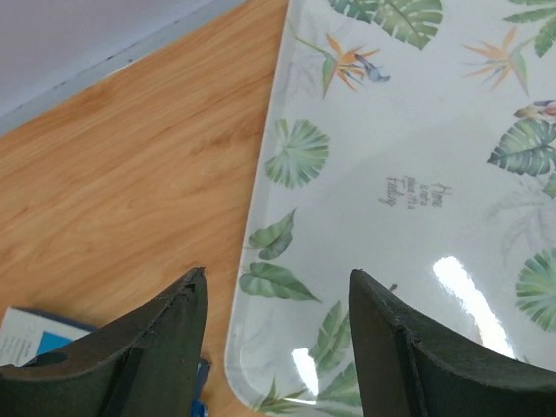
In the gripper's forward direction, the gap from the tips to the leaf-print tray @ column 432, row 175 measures 21 cm.
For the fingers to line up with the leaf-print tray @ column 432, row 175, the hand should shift 14 cm right.
